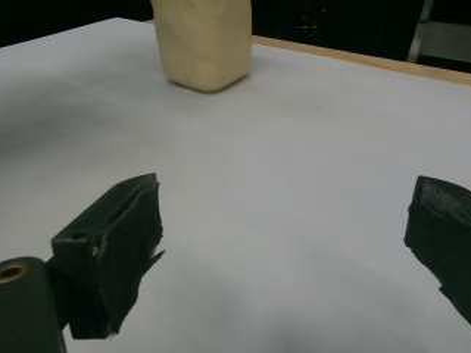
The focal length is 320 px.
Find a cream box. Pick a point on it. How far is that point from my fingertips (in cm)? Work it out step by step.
Where the fingertips would meet: at (276, 194), depth ~ 11.2 cm
Cream box: at (202, 41), depth ~ 30.6 cm
Ahead = object depth - fingertip depth = 30.6 - 11.2 = 19.4 cm
Right of the fingertips ~ -5.6 cm
Down from the fingertips ~ -13.5 cm
Straight-line distance = sqrt(ahead**2 + right**2 + down**2) = sqrt(19.4**2 + (-5.6)**2 + (-13.5)**2) = 24.3 cm
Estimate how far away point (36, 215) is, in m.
0.210
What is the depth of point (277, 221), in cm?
20.2
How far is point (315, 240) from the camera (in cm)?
19.0
